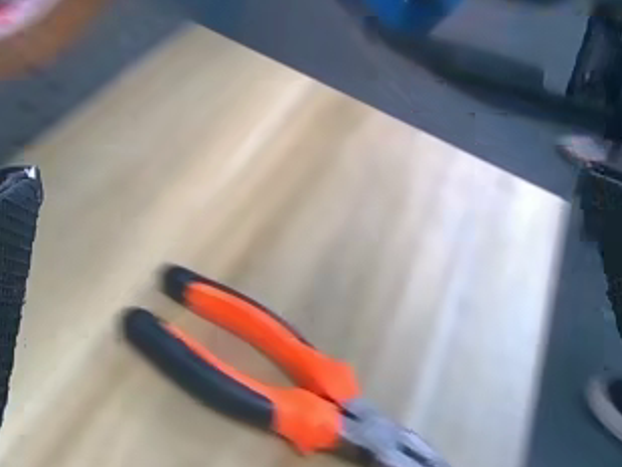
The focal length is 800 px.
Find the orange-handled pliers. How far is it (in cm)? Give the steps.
Location: (319, 415)
Edge pixels: (271, 430), (322, 353)
Apparent span = sqrt((322 - 271)**2 + (430 - 353)**2) = 92 px
Physical span ~ 4.1 cm
Distance = focal length * physical span / apparent span = 800 * 4.1 / 92 = 35.7 cm
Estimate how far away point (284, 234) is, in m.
0.44
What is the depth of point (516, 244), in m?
0.47
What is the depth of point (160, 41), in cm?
56.6
